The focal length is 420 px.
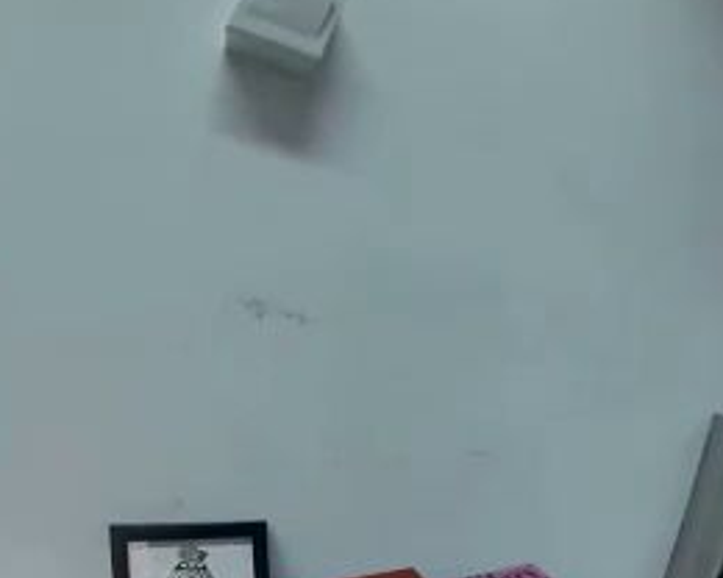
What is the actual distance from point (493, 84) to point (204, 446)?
0.501 meters

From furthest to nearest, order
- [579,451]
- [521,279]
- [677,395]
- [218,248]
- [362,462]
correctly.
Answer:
[677,395] → [579,451] → [521,279] → [362,462] → [218,248]

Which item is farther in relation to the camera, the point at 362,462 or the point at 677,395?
the point at 677,395

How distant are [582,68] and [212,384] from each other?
60.5cm

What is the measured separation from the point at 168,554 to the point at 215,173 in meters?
0.350

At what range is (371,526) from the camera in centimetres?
45.6

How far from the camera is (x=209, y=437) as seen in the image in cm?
41.2

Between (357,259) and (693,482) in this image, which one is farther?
(693,482)

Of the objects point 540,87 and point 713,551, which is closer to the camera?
point 540,87

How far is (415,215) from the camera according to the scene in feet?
1.568

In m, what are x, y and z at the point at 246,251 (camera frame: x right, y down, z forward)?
(-0.106, -0.036, 0.428)

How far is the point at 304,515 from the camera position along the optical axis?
0.434m

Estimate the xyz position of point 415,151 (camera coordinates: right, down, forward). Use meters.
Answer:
(0.052, -0.149, 0.477)

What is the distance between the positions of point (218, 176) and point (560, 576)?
2.472 feet

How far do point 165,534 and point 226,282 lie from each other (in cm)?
24.3

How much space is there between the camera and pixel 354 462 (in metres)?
0.453

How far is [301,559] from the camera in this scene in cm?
42.8

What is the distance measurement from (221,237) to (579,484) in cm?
60.5

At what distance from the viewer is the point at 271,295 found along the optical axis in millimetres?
434

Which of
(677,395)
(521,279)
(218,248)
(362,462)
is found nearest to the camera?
(218,248)

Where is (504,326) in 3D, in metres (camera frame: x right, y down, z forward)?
(0.175, 0.042, 0.514)

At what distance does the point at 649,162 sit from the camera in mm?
598

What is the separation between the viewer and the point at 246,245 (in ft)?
1.406
